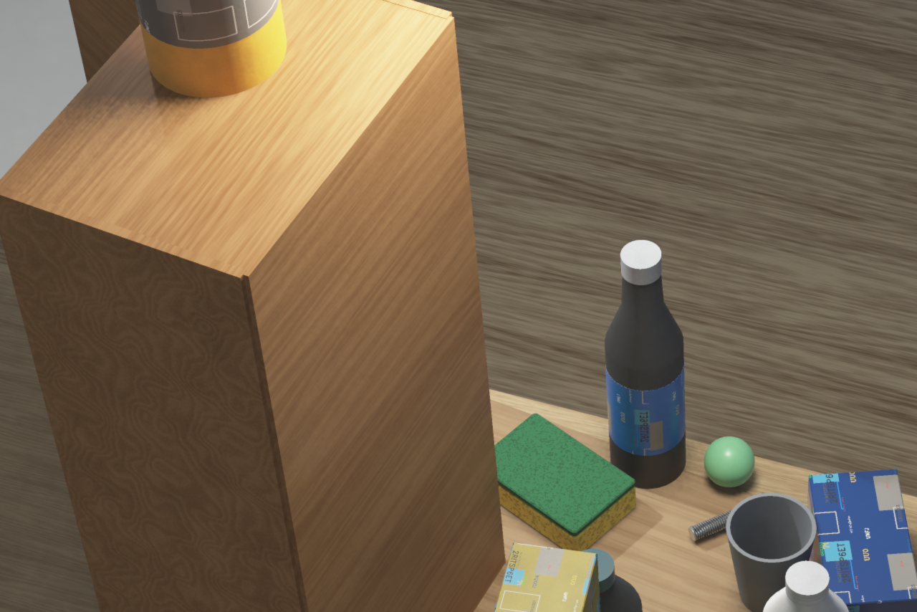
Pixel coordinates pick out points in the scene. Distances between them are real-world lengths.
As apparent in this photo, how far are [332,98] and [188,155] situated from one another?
0.097 meters

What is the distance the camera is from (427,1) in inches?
158.94

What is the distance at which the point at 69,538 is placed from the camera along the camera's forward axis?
220.9 centimetres

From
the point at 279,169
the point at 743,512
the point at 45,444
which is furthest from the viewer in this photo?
the point at 45,444

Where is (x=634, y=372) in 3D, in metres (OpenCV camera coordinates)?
(0.132, 0.050, 2.103)

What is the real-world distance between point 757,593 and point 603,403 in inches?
54.95

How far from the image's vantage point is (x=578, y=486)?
216.5cm

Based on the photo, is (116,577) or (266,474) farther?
(116,577)

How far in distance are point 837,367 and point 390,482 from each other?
166.8 cm

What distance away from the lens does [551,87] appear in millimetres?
3888

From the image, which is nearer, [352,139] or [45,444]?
[352,139]

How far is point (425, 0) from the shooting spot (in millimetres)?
4038

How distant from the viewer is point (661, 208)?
12.158ft

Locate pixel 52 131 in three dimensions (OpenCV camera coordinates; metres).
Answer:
(-0.249, -0.107, 1.717)

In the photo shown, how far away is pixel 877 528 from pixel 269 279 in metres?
0.619

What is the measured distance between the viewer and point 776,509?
209.3 cm

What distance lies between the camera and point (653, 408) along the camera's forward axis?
2.131m
